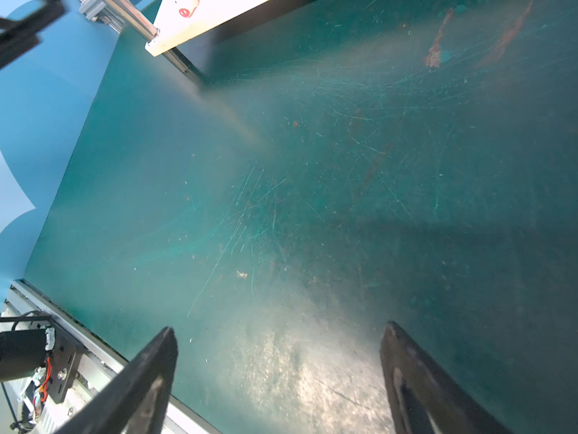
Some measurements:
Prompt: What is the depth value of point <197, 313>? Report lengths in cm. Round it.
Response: 26 centimeters

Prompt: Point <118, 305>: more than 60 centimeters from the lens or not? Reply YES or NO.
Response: NO

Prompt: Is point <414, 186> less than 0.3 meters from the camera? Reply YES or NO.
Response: YES

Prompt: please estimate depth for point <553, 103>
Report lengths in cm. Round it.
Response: 17 centimeters

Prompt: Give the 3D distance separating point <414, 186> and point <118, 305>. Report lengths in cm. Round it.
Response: 39 centimeters

